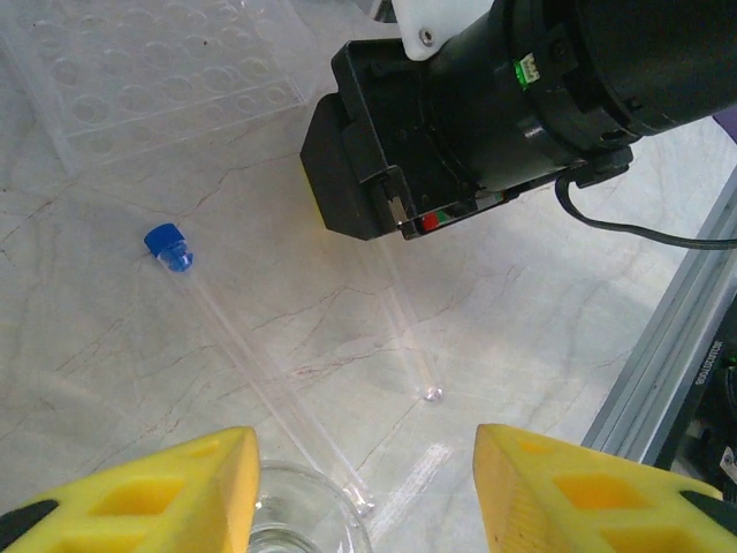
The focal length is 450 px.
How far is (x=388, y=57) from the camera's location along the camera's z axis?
15.3 centimetres

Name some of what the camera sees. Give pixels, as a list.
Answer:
- clear glass beaker (302,513)

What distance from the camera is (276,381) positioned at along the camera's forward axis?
0.21 meters

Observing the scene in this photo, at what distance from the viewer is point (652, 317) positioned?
31.5 cm

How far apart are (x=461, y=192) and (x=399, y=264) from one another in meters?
0.10

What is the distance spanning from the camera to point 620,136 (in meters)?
0.13

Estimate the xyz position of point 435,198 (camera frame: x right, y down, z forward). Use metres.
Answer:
(0.025, -0.027, 0.155)

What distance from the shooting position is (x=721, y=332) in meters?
0.33

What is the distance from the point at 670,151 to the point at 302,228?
336mm

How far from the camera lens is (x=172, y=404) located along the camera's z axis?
0.20 metres

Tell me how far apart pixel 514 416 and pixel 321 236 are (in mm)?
146

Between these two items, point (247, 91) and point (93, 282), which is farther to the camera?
point (247, 91)

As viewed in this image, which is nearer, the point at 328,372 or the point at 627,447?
the point at 328,372

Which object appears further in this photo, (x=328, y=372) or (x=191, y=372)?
(x=328, y=372)

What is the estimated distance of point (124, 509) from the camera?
69mm

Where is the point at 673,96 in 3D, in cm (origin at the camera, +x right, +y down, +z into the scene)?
(7.4, -4.3, 10.6)

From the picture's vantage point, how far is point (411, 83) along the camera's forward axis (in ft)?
0.51

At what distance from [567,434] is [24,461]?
0.27m
